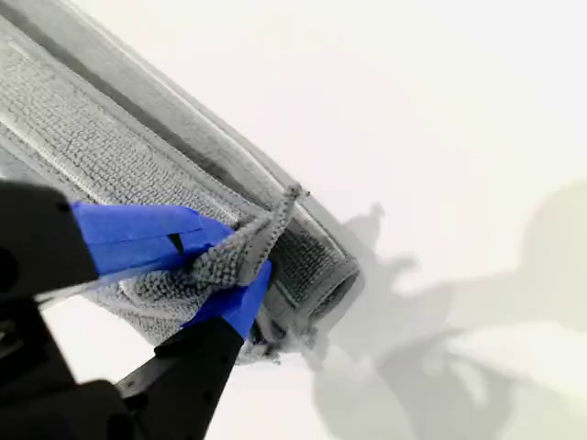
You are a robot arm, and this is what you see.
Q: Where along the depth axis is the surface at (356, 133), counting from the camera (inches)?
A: 5.9 inches.
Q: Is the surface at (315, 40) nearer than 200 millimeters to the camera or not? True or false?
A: True.
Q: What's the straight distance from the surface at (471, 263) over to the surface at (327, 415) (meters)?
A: 0.093 meters.
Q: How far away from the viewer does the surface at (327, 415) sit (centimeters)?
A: 18.2 centimeters.
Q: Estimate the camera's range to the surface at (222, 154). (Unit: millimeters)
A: 165 millimeters.
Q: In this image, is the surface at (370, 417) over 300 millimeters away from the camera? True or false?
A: False.
